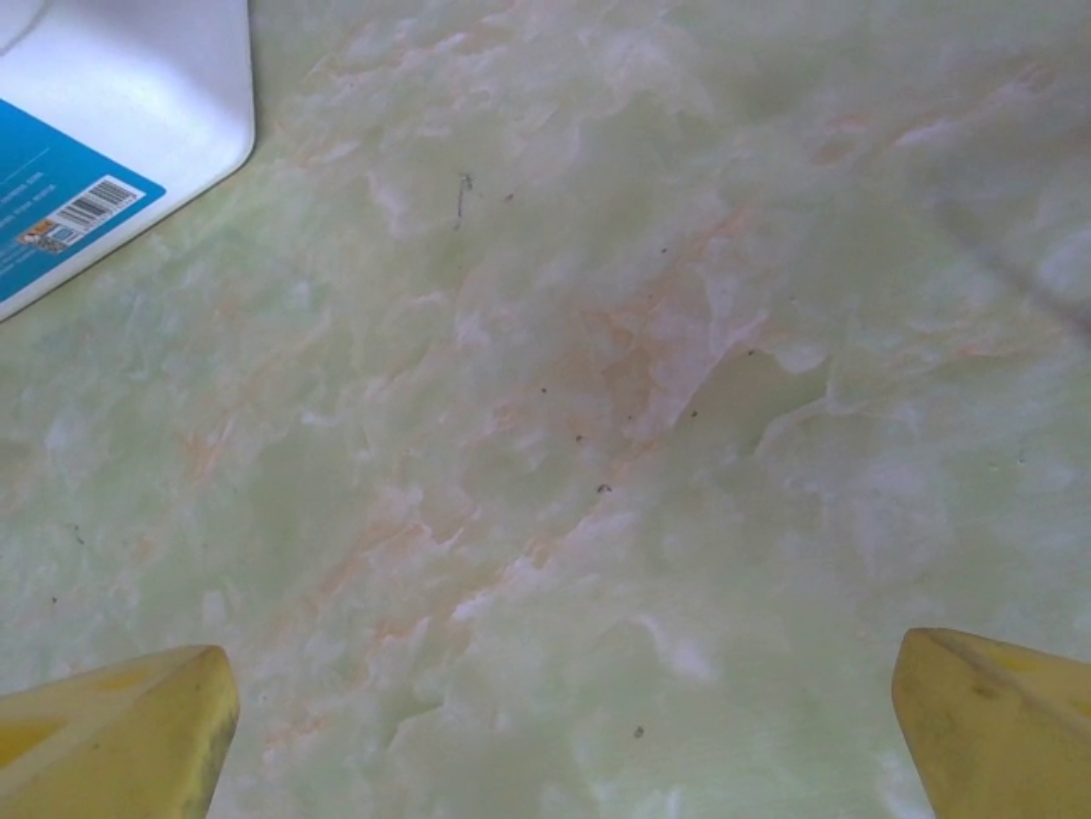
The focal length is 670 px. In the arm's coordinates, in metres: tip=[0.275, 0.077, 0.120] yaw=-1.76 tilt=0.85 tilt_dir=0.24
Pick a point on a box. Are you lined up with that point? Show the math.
Box: pixel (120, 103)
Going straight down, the gripper lands at: (732, 644)
Gap right in the image: about -0.218 m
Gap up in the image: about 0.222 m
Image right, in the arm's axes = (cos(yaw), sin(yaw)) = (cos(-1.76), sin(-1.76)) = (-0.188, -0.982)
Image up, in the arm's axes = (-sin(yaw), cos(yaw)) = (0.982, -0.188)
Move = gap right * image right + gap up * image up = -0.218 * (-0.188, -0.982) + 0.222 * (0.982, -0.188) = (0.259, 0.172) m
Goal = tip + move = (0.275, 0.077) + (0.259, 0.172) = (0.534, 0.249) m
Length of the move = sqrt(0.259^2 + 0.172^2) = 0.311 m
Lined up (within 0.02 m)? 0.311 >= 0.02, so no
